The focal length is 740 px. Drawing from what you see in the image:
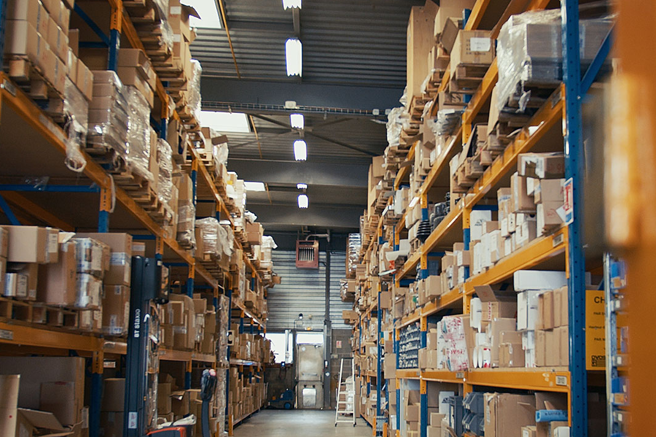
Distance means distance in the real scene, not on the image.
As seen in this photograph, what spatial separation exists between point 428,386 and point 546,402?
17.7ft

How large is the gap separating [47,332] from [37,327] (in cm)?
15

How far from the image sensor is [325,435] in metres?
15.0

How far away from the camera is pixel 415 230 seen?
31.7 ft

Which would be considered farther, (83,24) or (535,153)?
(83,24)

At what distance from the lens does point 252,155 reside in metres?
18.9

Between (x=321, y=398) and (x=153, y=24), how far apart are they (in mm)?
19645

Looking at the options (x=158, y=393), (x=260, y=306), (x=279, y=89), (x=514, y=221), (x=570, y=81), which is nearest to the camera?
(x=570, y=81)

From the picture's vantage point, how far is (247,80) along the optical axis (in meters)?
14.0

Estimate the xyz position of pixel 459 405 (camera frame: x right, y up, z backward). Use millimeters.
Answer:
(1217, -1740, -6896)

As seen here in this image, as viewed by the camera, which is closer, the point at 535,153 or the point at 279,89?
the point at 535,153

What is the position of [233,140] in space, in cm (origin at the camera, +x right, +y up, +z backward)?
(-226, 185, -1772)

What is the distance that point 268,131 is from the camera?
1706 centimetres

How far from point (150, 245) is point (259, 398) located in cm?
1410

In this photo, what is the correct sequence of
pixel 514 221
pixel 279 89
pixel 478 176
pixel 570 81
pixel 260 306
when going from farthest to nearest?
pixel 260 306, pixel 279 89, pixel 478 176, pixel 514 221, pixel 570 81

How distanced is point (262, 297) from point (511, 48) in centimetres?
1790

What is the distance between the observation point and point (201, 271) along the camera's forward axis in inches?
435

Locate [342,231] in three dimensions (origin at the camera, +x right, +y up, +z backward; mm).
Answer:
(515, -464, -26989)

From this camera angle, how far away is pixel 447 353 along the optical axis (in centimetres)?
731

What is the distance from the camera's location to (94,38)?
7.09m

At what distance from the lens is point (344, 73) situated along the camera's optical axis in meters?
13.8

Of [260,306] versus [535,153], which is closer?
[535,153]

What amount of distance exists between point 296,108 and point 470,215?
7.59 metres
